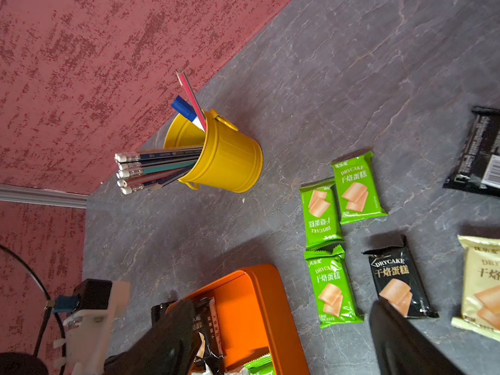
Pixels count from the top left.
the yellow pen bucket near column 227, row 157 lateral offset: Left by 71 millimeters.
the yellow pen bucket near column 227, row 157 distance to camera: 298 millimeters.
